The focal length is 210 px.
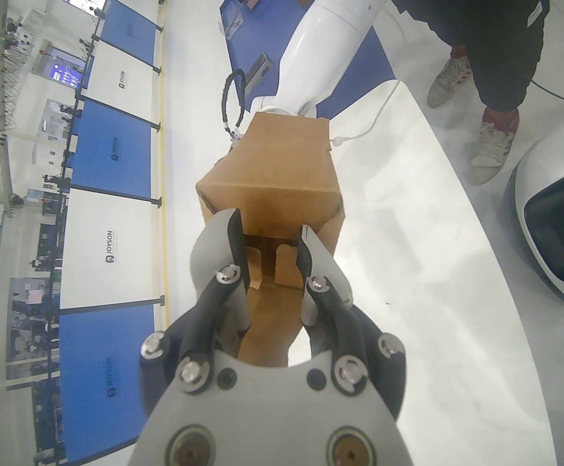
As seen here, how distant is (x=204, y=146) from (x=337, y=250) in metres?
2.414

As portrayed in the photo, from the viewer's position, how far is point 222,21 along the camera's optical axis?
82.8 cm

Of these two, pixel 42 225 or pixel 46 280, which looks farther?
pixel 42 225

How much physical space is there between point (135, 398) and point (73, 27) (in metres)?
6.737

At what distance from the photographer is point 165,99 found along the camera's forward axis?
3637mm

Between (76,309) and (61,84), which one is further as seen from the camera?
(61,84)

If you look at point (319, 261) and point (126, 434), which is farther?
point (126, 434)

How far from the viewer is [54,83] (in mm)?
3311

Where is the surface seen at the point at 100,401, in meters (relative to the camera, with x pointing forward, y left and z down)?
(2.051, 1.849, 1.788)

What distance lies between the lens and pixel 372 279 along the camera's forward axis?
497mm

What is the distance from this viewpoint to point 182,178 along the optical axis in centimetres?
279.8

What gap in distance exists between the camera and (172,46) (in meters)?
3.722

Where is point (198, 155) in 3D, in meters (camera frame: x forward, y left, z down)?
(2.557, 0.920, -0.951)

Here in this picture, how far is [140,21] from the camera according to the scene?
3.767 meters

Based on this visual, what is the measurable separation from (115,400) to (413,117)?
339.4 cm

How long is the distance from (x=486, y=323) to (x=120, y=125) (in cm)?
421.9

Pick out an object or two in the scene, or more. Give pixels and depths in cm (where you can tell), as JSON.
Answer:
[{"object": "white cable", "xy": [375, 118]}, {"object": "counter", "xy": [440, 264], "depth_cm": 41.0}, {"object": "carton", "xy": [282, 176]}]

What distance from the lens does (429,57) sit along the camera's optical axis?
100.4cm
